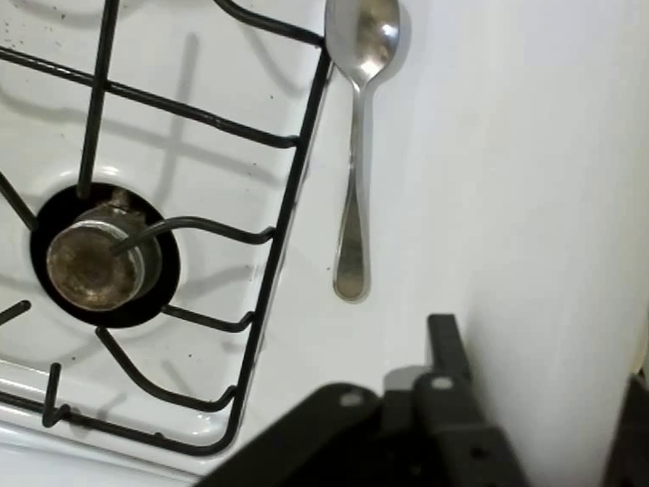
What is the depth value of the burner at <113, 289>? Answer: 414 mm
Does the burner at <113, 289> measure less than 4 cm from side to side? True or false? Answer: False
